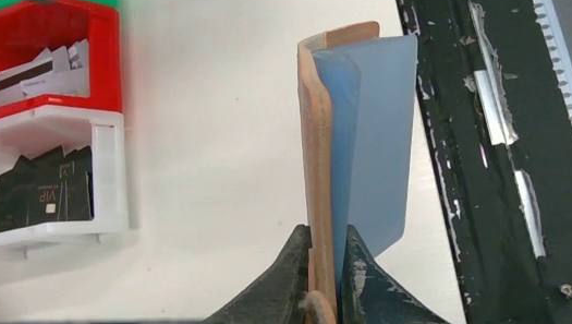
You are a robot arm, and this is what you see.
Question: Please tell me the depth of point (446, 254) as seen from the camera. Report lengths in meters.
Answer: 0.37 m.

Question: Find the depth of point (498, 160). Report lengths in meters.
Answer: 0.38 m.

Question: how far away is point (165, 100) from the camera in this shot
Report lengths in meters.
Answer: 0.51 m.

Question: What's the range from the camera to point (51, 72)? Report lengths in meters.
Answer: 0.53 m.

